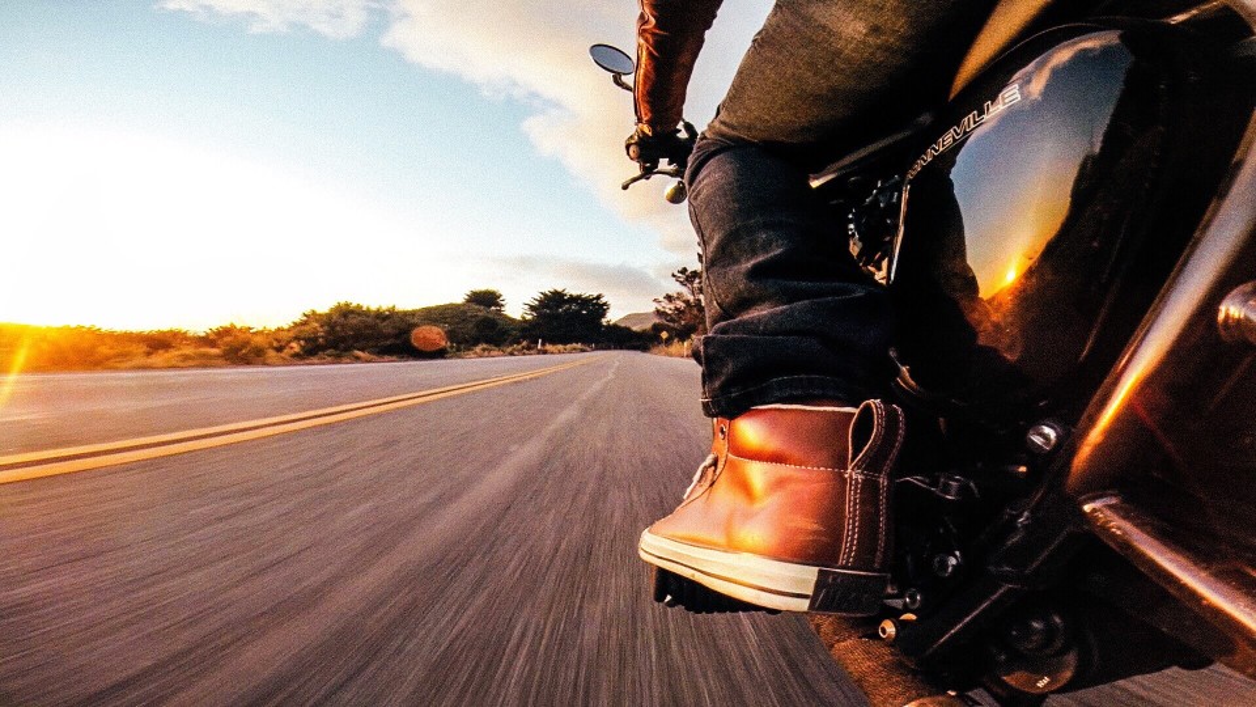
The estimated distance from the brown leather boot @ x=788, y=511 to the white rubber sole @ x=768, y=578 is 7 centimetres.
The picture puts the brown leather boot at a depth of 57 centimetres.
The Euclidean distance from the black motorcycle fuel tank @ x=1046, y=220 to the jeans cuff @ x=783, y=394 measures 28 centimetres.
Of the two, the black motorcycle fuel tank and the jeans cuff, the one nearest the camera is the black motorcycle fuel tank.
